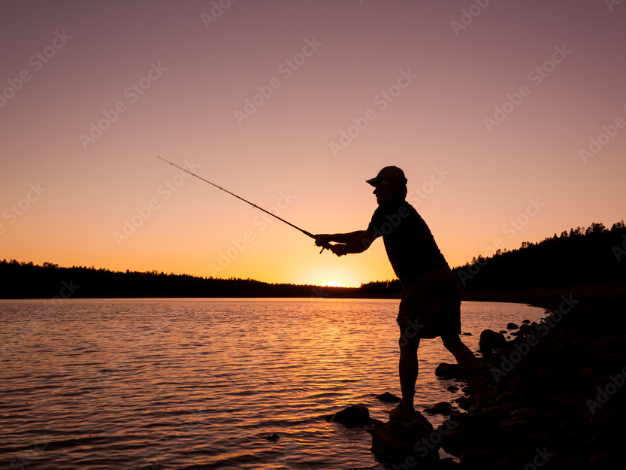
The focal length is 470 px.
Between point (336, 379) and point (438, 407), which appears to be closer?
point (438, 407)

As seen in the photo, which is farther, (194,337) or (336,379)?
(194,337)

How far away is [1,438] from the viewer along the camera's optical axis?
648cm

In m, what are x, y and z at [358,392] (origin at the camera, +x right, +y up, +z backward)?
(0.94, -3.23, -9.71)

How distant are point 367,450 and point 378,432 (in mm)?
240

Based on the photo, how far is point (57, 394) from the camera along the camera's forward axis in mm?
9480

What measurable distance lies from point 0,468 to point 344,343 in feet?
53.3

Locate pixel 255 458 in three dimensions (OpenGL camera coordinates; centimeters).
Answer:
(-69, -266, -565)

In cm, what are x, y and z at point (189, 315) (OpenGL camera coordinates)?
(-1216, -799, -4695)

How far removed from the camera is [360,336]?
24506 mm

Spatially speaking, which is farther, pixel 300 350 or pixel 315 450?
pixel 300 350

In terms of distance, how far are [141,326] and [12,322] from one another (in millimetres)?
9085

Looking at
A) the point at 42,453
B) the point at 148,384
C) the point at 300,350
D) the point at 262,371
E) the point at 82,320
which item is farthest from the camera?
the point at 82,320

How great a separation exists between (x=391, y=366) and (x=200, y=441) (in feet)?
26.2

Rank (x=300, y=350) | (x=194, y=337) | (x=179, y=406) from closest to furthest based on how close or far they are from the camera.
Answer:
(x=179, y=406) < (x=300, y=350) < (x=194, y=337)

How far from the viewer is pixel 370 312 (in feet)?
211

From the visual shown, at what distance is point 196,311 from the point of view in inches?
2244

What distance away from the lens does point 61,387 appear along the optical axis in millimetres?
10157

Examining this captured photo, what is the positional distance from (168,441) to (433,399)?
4.81 metres

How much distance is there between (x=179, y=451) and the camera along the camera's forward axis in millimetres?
5931

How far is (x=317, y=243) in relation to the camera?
5.83 m

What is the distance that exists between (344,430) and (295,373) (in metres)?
5.63

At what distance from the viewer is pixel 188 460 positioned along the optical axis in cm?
560
